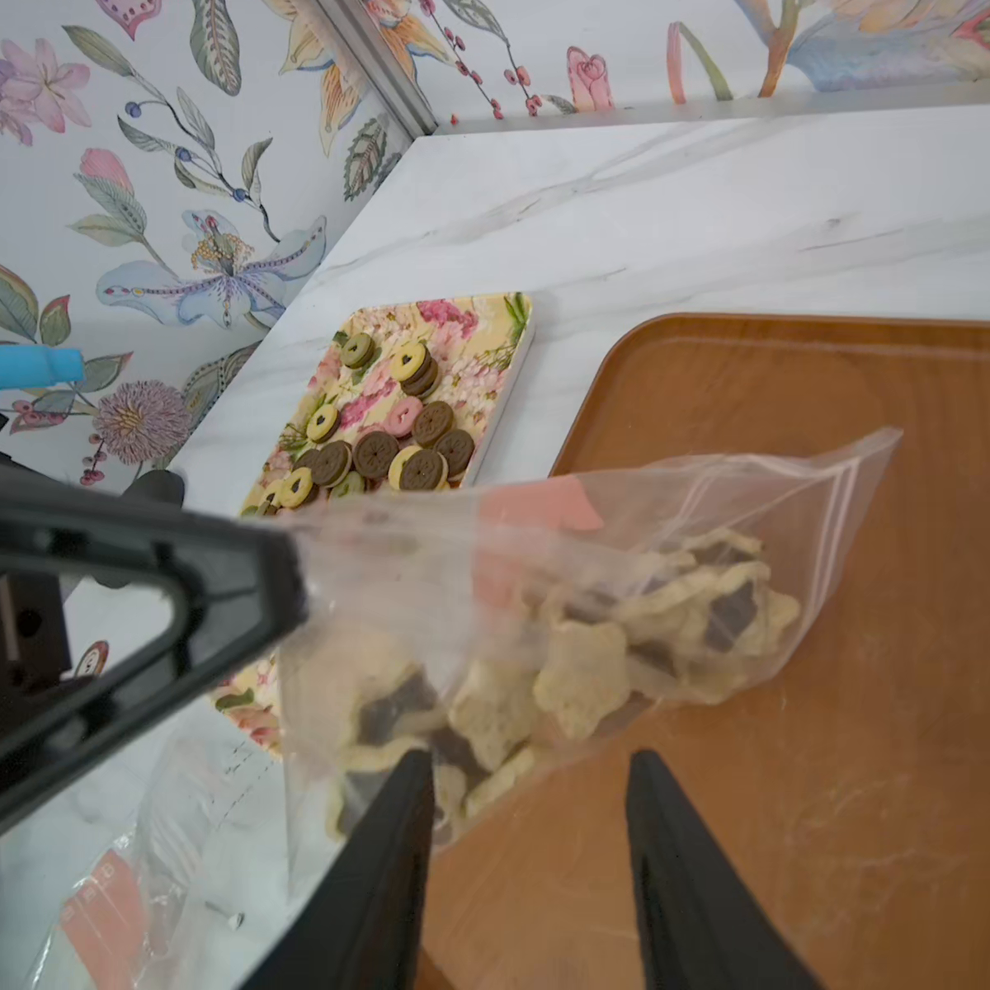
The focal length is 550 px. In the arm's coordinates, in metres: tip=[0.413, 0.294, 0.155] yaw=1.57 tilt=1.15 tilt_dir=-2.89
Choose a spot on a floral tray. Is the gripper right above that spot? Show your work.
Floral tray: pixel (441, 344)
Going straight down, the gripper lands at: (722, 848)
Gap right in the image ≈ -0.144 m
Gap up in the image ≈ 0.300 m
Image right, in the arm's axes = (cos(yaw), sin(yaw)) = (cos(1.57), sin(1.57)) = (0.001, 1.000)
Image up, in the arm's axes = (-sin(yaw), cos(yaw)) = (-1.000, 0.001)
Move = gap right · image right + gap up · image up = -0.144 · (0.001, 1.000) + 0.300 · (-1.000, 0.001) = (-0.300, -0.144) m
New position = tip + move = (0.413, 0.294) + (-0.300, -0.144) = (0.113, 0.150) m
Length of the move = √((-0.300)² + (-0.144)²) = 0.333 m
Lined up (within 0.02 m)? 0.333 ≥ 0.02, so no
